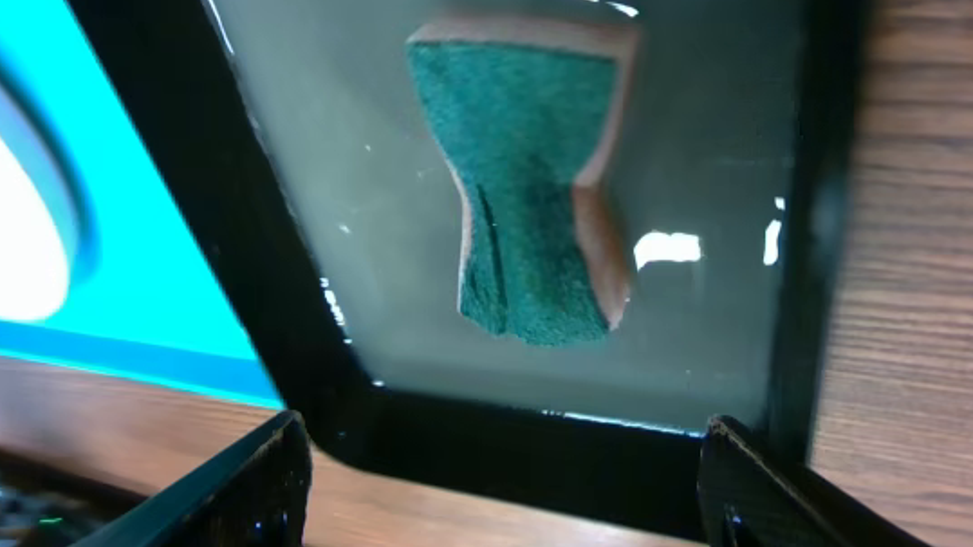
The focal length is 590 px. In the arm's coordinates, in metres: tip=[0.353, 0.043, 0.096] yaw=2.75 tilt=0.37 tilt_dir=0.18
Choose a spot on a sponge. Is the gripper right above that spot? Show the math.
Sponge: pixel (535, 197)
Going straight down, the gripper lands at: (600, 184)
Error right in the image ≈ -0.016 m
Error up in the image ≈ -0.001 m
Image right, in the arm's axes = (cos(yaw), sin(yaw)) = (cos(2.75), sin(2.75)) = (-0.924, 0.382)
Image up, in the arm's axes = (-sin(yaw), cos(yaw)) = (-0.382, -0.924)
Move = error right × image right + error up × image up = -0.016 × (-0.924, 0.382) + (-0.001) × (-0.382, -0.924) = (0.015, -0.005) m
Target = tip + move = (0.353, 0.043) + (0.015, -0.005) = (0.368, 0.038) m
Distance to move = √(0.015² + (-0.005)²) = 0.016 m
Lined up (within 0.02 m)? 0.016 < 0.02, so yes
